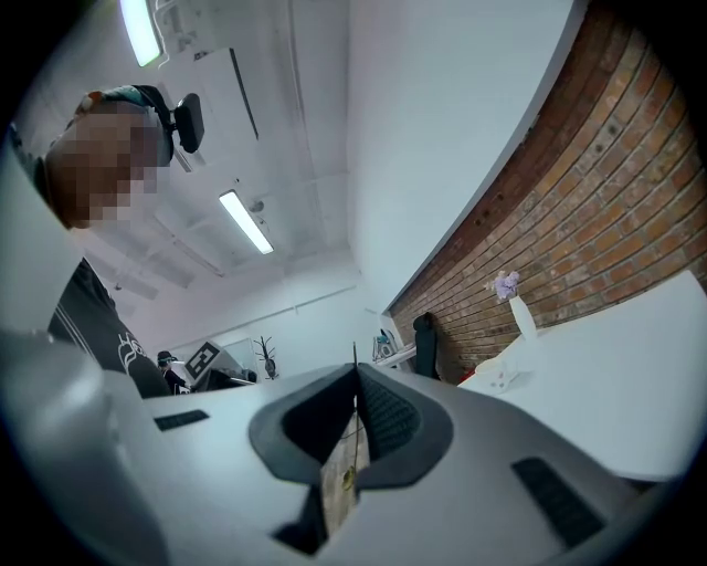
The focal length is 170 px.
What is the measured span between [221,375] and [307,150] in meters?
2.31

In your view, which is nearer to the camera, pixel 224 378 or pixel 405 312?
pixel 224 378

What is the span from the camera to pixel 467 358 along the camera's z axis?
117.5 centimetres

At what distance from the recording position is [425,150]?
733 millimetres

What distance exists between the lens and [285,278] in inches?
131.70

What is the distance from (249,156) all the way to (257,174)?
0.26 m

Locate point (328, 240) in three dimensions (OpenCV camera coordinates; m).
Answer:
(-0.543, -0.913, 3.375)

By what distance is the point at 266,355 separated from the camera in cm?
268.6

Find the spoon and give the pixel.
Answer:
[355, 352]

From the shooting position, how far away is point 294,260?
11.583ft

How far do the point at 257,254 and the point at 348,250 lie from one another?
1.97 m

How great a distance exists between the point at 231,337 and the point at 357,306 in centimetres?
261.8

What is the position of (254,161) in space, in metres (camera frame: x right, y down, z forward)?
(-1.172, -1.435, 1.524)

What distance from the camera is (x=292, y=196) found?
216.5 centimetres

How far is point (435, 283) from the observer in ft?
4.48

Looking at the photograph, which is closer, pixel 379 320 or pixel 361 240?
pixel 361 240

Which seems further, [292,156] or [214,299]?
[214,299]

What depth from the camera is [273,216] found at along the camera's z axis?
92.84 inches
